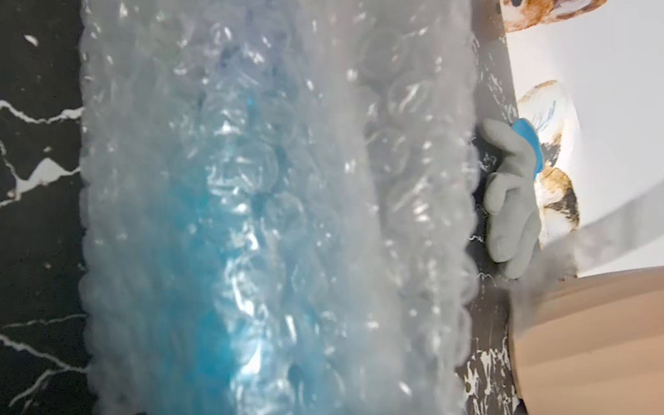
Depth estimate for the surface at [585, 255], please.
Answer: 574mm
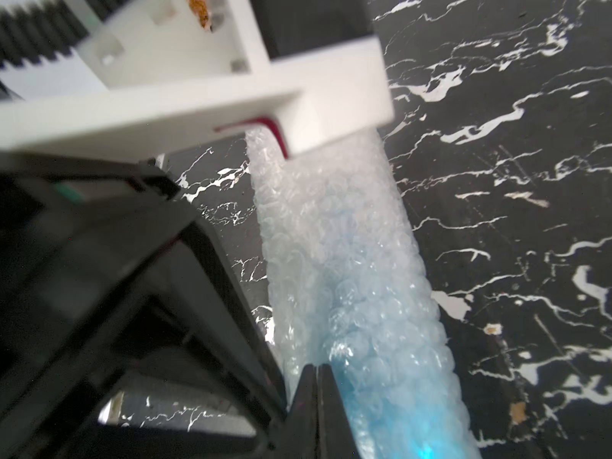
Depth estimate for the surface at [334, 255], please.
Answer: 110mm
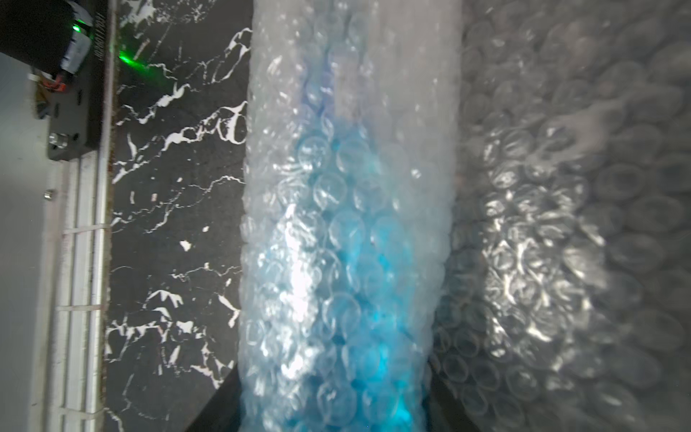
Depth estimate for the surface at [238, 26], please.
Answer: 162mm
